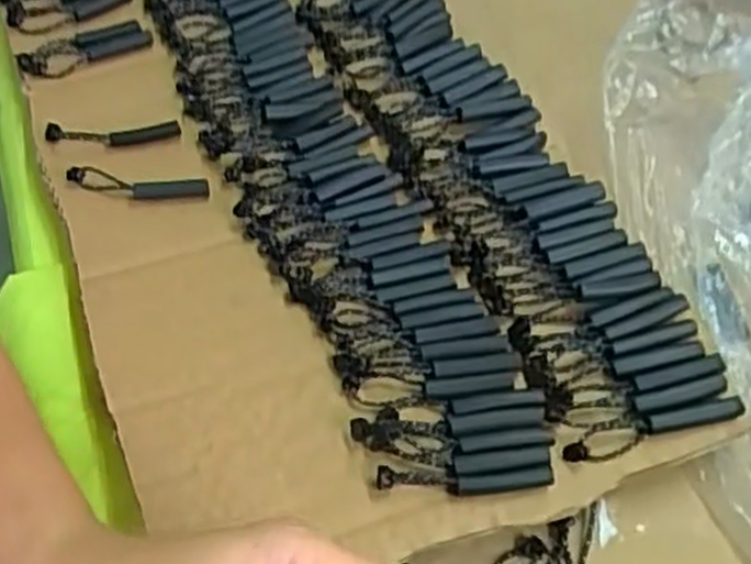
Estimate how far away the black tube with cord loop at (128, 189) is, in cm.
43.0
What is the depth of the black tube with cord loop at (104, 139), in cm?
44.5
